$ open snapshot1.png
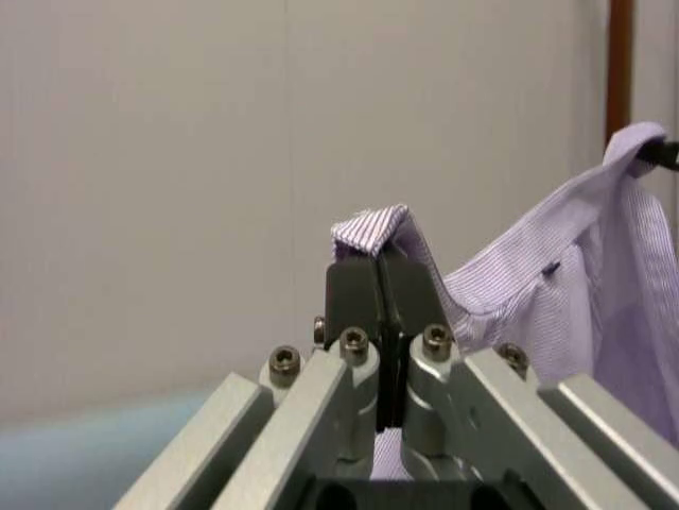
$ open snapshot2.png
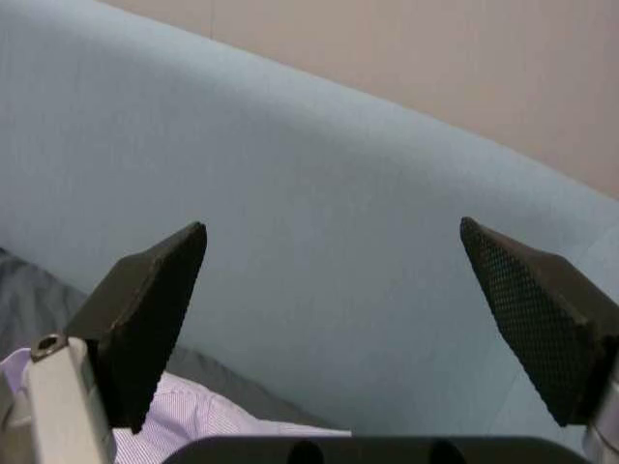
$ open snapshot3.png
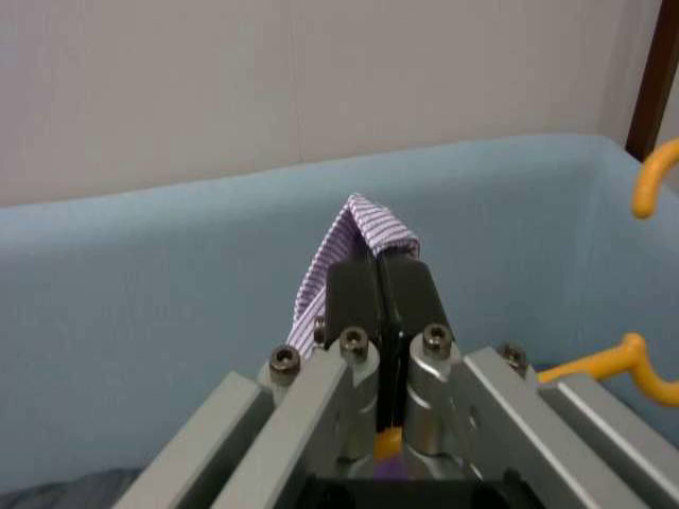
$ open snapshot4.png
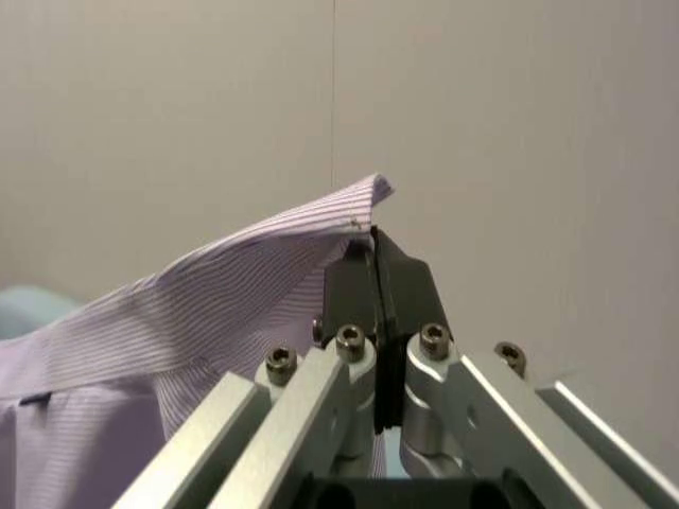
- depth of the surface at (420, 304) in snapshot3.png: 11.0 cm.
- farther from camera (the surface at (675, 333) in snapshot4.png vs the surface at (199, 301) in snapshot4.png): The surface at (675, 333) in snapshot4.png.
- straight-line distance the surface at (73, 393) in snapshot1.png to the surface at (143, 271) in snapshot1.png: 16.9 cm.
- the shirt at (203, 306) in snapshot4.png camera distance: 15.5 cm.
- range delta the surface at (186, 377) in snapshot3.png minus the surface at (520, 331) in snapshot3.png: -14.4 cm.
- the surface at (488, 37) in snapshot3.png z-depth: 68.8 cm.
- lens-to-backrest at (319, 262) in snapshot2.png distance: 46.5 cm.
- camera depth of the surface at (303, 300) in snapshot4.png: 15.1 cm.
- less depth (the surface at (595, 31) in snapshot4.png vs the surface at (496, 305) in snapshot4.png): The surface at (595, 31) in snapshot4.png.
